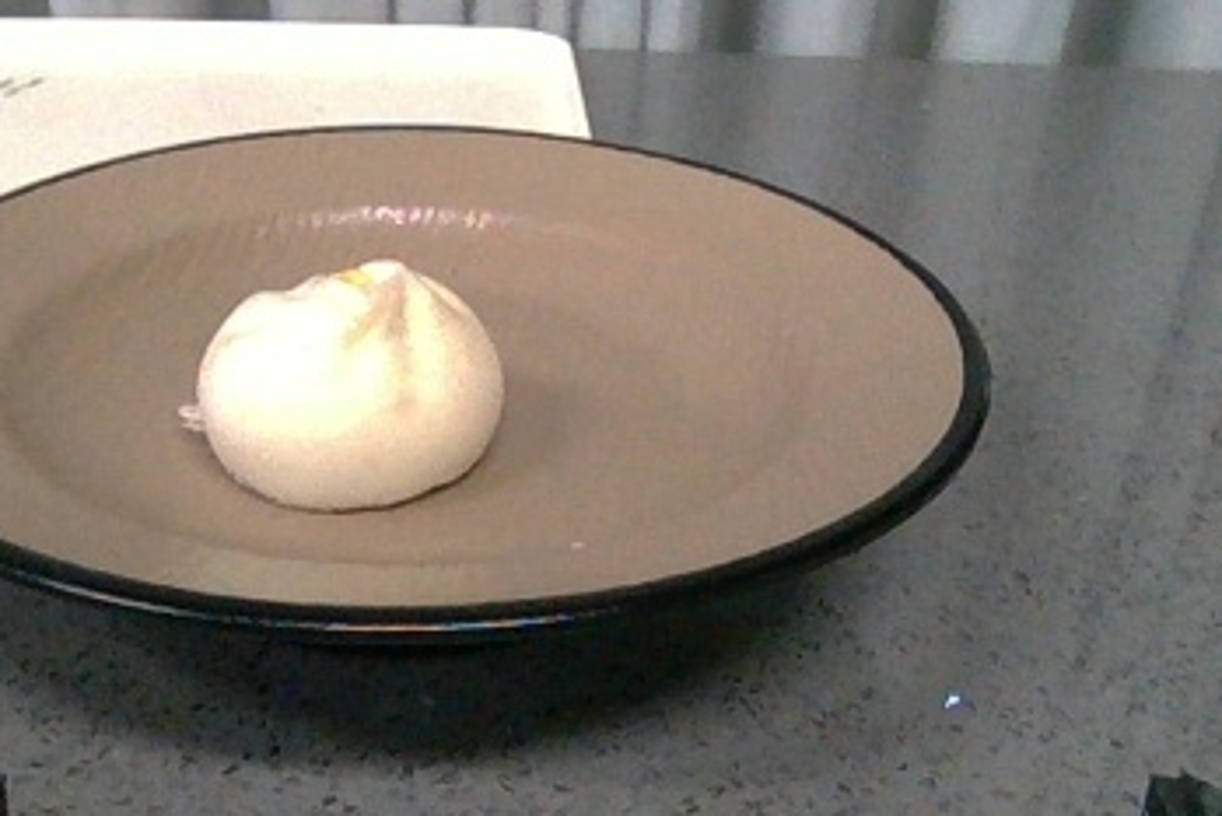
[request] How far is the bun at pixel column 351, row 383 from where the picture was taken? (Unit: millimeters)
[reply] around 247 mm
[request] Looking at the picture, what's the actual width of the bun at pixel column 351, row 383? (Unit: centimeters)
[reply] around 6 cm
